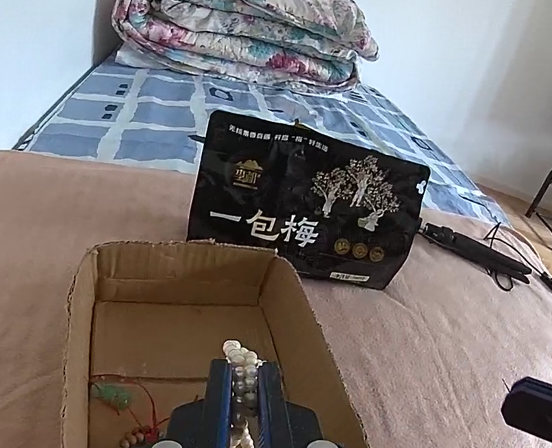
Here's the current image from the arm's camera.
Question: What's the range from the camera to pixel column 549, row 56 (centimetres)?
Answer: 159.2 centimetres from the camera.

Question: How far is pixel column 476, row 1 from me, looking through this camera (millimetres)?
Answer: Somewhere near 1431 millimetres.

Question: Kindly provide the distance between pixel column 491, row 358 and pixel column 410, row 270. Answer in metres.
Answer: Just about 0.157 metres.

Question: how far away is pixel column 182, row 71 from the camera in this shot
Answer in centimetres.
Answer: Looks like 101.1 centimetres.

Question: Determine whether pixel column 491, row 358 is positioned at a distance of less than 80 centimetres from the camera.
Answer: Yes.

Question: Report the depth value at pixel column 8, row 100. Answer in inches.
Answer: About 19.0 inches from the camera.

